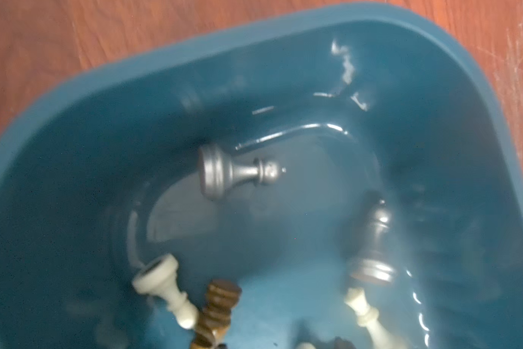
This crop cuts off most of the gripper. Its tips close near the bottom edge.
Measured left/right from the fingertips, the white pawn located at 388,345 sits 2.3 inches right.
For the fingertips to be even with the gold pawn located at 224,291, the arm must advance 1.3 inches.
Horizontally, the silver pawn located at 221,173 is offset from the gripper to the left.
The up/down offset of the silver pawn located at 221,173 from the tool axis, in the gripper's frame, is 1.8 inches up.
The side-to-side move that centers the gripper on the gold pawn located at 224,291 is 1.2 inches left.
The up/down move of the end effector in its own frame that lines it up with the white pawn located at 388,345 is 1.8 inches down.
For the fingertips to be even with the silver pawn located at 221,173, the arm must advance 2.0 inches.
